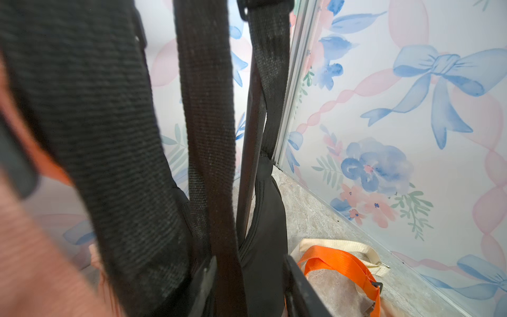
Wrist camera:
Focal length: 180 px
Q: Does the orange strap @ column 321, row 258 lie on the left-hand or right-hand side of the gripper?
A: right
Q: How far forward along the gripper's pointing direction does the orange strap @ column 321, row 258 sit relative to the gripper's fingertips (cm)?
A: approximately 16.7 centimetres
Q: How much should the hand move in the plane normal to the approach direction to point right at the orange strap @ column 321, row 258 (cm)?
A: 14.0 centimetres to the right / 22.7 centimetres down
